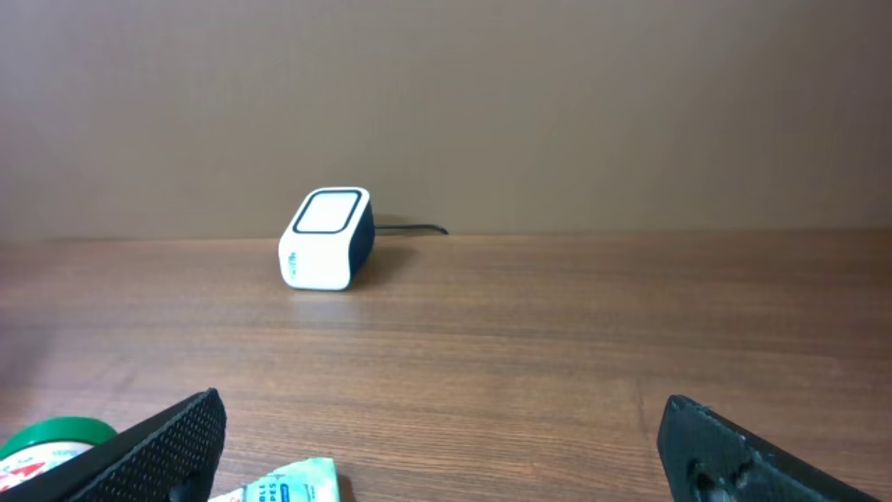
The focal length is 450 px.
How far ahead, along the approach direction, is the round green lid at (78, 430) from the gripper fingers?
Answer: 13.0 cm
Does the end effector need a leftward or rightward shift to align with the round green lid at (78, 430)?
Answer: Left
